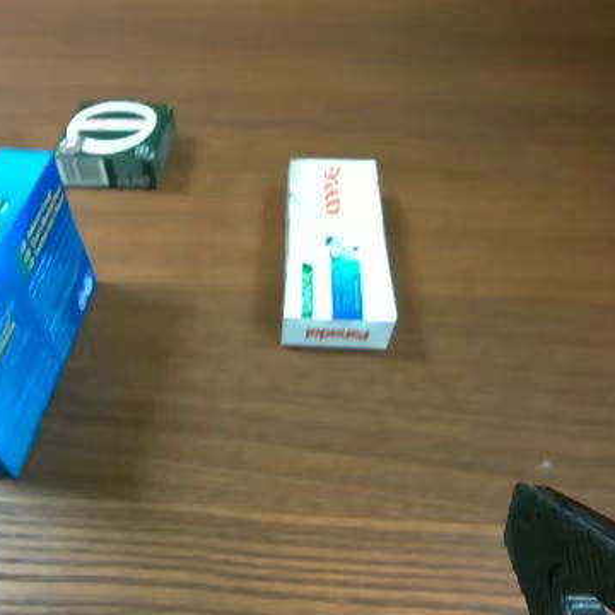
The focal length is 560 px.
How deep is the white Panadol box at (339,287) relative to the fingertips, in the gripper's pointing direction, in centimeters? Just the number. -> 16.6
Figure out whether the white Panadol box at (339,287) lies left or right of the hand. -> right
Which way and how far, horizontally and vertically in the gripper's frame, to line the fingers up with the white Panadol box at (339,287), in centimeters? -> right 3.7 / down 2.8
